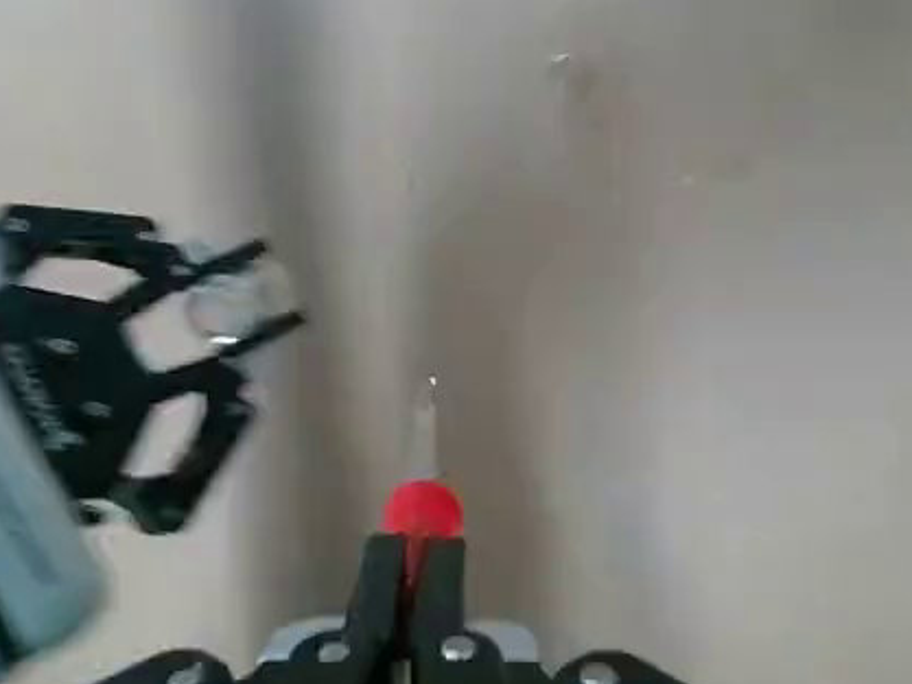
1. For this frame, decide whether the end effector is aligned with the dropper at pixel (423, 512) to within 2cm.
Yes
